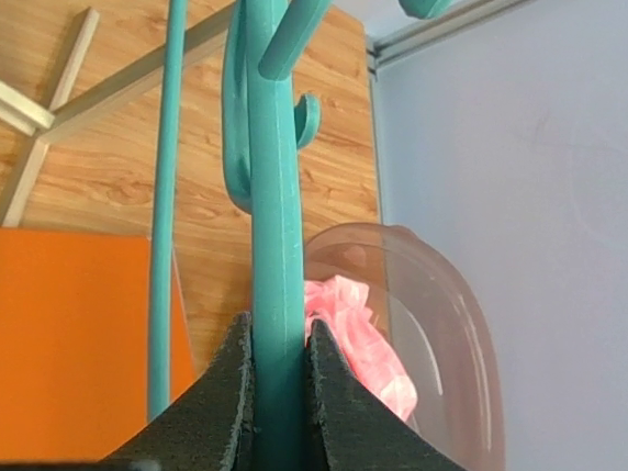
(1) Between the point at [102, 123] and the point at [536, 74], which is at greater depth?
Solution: The point at [536, 74]
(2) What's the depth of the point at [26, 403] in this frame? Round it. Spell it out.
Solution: Forty-nine centimetres
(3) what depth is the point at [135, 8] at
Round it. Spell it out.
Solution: Seventy-one centimetres
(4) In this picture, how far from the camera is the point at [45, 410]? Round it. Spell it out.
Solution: Fifty centimetres
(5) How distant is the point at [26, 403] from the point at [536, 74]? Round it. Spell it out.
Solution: Seventy-four centimetres
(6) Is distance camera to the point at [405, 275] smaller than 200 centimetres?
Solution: Yes
